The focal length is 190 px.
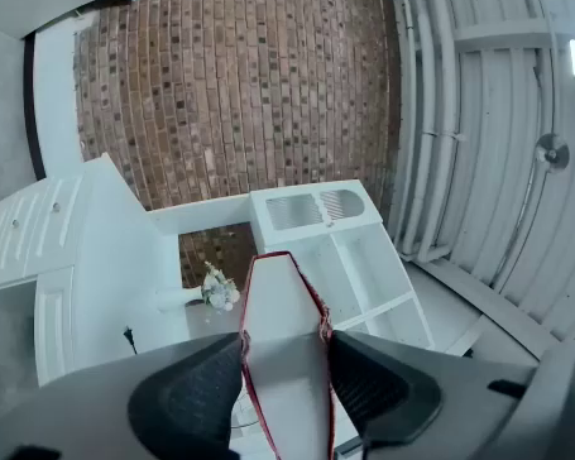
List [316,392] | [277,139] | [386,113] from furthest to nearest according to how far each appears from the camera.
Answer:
[386,113]
[277,139]
[316,392]

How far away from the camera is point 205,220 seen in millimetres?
1018

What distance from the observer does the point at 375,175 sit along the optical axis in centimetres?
153.1

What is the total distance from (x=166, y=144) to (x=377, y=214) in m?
1.275

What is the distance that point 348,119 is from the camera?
1.252 metres

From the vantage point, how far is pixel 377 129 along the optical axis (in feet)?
4.486

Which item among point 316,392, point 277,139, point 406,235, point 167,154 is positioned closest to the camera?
point 316,392

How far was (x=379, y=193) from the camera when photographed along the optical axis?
162.3 centimetres

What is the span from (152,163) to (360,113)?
4.753ft

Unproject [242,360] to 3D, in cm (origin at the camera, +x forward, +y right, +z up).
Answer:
(8.6, -2.4, -6.8)

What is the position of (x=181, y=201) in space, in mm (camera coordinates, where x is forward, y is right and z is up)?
(1087, -654, 180)

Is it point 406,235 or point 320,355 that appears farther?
point 406,235

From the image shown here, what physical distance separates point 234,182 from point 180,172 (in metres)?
0.334

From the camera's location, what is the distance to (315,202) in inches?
39.21

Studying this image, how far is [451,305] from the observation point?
4.091 feet

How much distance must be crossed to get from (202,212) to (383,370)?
1.029m

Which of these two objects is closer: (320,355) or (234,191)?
(320,355)

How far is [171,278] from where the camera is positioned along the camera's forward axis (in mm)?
904

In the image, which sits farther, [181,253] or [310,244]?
[181,253]

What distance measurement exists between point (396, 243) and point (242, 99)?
1729mm

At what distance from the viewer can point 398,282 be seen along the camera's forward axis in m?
0.937

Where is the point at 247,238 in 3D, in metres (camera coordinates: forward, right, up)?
(1.332, -0.287, -0.057)

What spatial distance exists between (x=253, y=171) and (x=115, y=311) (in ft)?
3.332
